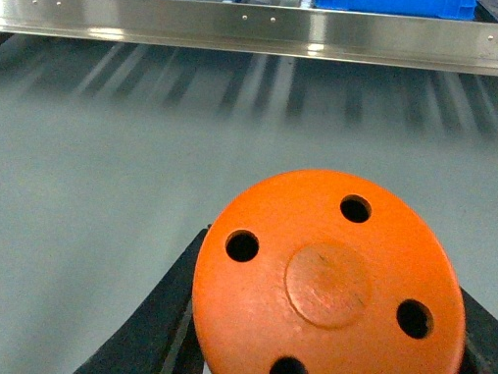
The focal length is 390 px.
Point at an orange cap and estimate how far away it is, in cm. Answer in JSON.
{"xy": [328, 276], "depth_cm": 6.6}
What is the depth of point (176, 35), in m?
0.828
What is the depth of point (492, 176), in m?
0.931
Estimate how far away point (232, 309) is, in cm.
6.5
